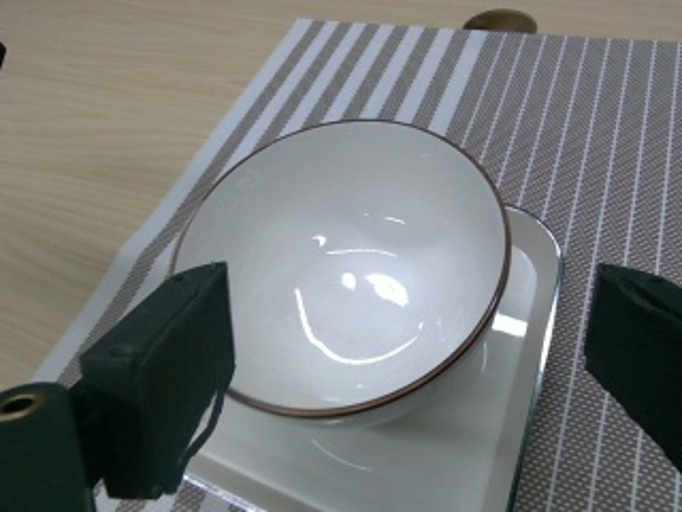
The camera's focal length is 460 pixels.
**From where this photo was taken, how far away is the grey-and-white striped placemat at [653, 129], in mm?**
234

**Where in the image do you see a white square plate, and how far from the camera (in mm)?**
[429, 466], 172 millimeters

